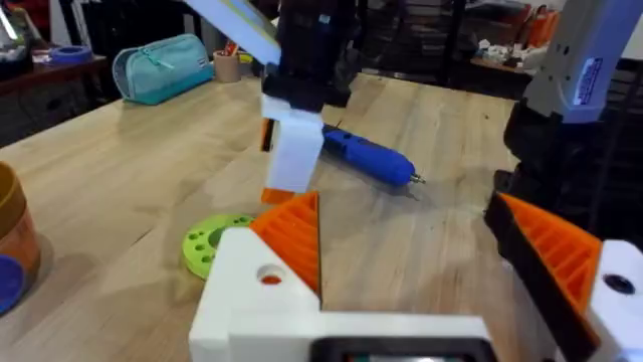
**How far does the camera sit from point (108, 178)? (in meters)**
Its depth is about 0.505 meters.

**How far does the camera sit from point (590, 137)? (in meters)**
Its depth is about 0.332 meters.

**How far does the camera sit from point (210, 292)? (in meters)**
Its depth is about 0.105 meters.

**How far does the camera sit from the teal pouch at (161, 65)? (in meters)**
Its depth is about 0.716 meters.

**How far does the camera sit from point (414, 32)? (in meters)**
Its depth is about 2.003 meters.

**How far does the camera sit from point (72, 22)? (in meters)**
Its depth is about 1.761 meters.

